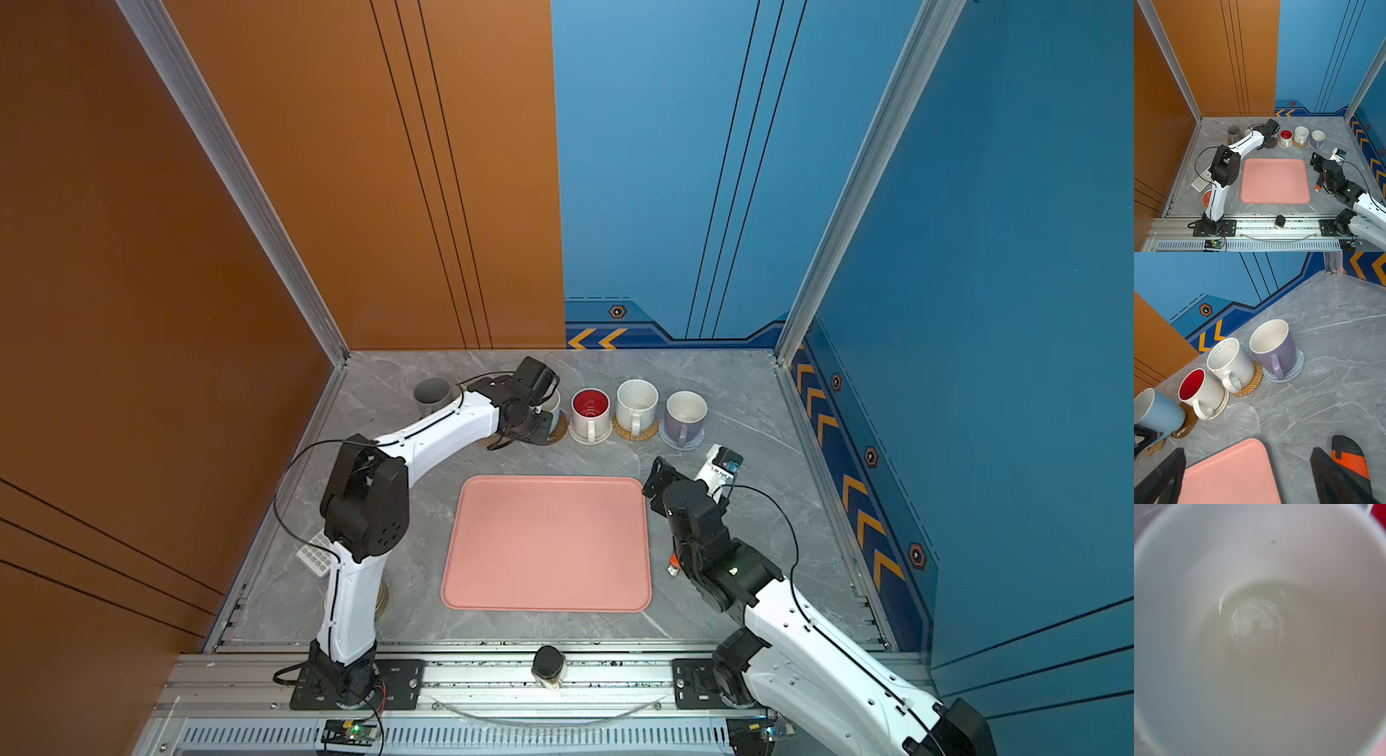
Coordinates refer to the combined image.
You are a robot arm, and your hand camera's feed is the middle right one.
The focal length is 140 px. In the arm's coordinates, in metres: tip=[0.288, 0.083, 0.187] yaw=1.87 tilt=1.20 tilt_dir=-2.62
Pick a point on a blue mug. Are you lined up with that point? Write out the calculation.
Blue mug: at (1157, 411)
Going straight down, the gripper lands at: (1305, 475)
Error right in the picture ≈ -0.272 m
Error up in the picture ≈ 0.119 m
Picture right, in the arm's axes = (cos(yaw), sin(yaw)) = (cos(1.87), sin(1.87)) = (-0.295, 0.956)
Picture up, in the arm's axes = (-sin(yaw), cos(yaw)) = (-0.956, -0.295)
Move = error right * picture right + error up * picture up = -0.272 * (-0.295, 0.956) + 0.119 * (-0.956, -0.295) = (-0.034, -0.295) m
Target = tip + move = (0.288, 0.083) + (-0.034, -0.295) = (0.254, -0.212) m
Length of the move = sqrt((-0.034)^2 + (-0.295)^2) = 0.297 m
Lined up (within 0.02 m)? 0.297 >= 0.02, so no
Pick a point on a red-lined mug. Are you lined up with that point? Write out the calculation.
Red-lined mug: at (1204, 391)
Going straight down, the gripper lands at: (1305, 475)
Error right in the picture ≈ -0.173 m
Error up in the picture ≈ 0.153 m
Picture right, in the arm's axes = (cos(yaw), sin(yaw)) = (cos(1.87), sin(1.87)) = (-0.295, 0.956)
Picture up, in the arm's axes = (-sin(yaw), cos(yaw)) = (-0.956, -0.295)
Move = error right * picture right + error up * picture up = -0.173 * (-0.295, 0.956) + 0.153 * (-0.956, -0.295) = (-0.095, -0.211) m
Target = tip + move = (0.288, 0.083) + (-0.095, -0.211) = (0.193, -0.128) m
Length of the move = sqrt((-0.095)^2 + (-0.211)^2) = 0.231 m
Lined up (within 0.02 m)? 0.231 >= 0.02, so no
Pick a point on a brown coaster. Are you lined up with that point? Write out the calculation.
Brown coaster: at (1187, 427)
Going straight down, the gripper lands at: (1305, 475)
Error right in the picture ≈ -0.280 m
Error up in the picture ≈ 0.116 m
Picture right, in the arm's axes = (cos(yaw), sin(yaw)) = (cos(1.87), sin(1.87)) = (-0.295, 0.956)
Picture up, in the arm's axes = (-sin(yaw), cos(yaw)) = (-0.956, -0.295)
Move = error right * picture right + error up * picture up = -0.280 * (-0.295, 0.956) + 0.116 * (-0.956, -0.295) = (-0.028, -0.302) m
Target = tip + move = (0.288, 0.083) + (-0.028, -0.302) = (0.260, -0.219) m
Length of the move = sqrt((-0.028)^2 + (-0.302)^2) = 0.303 m
Lined up (within 0.02 m)? 0.303 >= 0.02, so no
